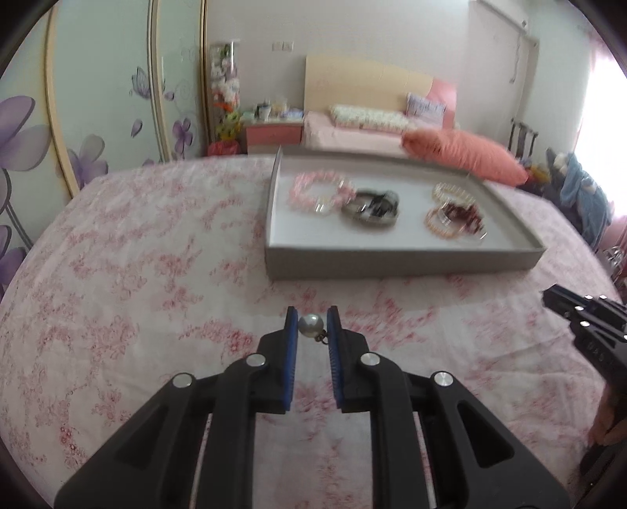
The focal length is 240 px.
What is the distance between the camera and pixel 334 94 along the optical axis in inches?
67.99

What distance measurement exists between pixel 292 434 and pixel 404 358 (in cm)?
8.7

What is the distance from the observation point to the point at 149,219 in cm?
23.6

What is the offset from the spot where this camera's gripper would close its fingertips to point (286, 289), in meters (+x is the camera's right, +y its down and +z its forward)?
(-0.019, -0.009, 0.050)

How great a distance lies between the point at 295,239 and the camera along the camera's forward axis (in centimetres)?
22.0

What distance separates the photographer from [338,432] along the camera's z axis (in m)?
0.108

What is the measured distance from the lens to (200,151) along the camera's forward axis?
70.35 inches

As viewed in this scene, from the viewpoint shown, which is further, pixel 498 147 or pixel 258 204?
pixel 498 147

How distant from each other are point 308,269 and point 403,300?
3.10 inches

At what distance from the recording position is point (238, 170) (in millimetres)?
330

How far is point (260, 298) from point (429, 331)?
0.129 m

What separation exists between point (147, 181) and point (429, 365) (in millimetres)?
432

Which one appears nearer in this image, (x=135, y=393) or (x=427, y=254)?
(x=135, y=393)

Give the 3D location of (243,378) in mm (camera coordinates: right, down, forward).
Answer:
(-21, 37, 63)

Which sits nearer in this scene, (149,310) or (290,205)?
(149,310)

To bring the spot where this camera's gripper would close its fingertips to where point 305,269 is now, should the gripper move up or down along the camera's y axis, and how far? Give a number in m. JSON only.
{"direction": "up", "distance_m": 0.025}

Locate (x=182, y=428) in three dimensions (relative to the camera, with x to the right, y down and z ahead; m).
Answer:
(-0.033, 0.044, 0.042)

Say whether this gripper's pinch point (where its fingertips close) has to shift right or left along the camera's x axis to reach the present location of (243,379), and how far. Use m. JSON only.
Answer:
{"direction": "left", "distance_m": 0.020}

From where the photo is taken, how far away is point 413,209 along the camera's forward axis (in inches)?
10.84

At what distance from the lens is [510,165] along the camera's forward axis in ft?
3.161

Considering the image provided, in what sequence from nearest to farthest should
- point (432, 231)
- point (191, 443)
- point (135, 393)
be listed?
point (191, 443), point (135, 393), point (432, 231)

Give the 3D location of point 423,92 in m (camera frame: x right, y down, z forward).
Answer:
(1.034, -1.524, 1.698)

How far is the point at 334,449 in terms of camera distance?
0.100m

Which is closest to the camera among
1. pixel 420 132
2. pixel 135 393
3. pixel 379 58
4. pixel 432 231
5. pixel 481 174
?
pixel 135 393

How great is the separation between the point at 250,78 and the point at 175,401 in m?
2.279

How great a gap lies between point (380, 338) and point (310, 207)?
15.5 centimetres

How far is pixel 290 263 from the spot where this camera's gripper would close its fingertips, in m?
0.053
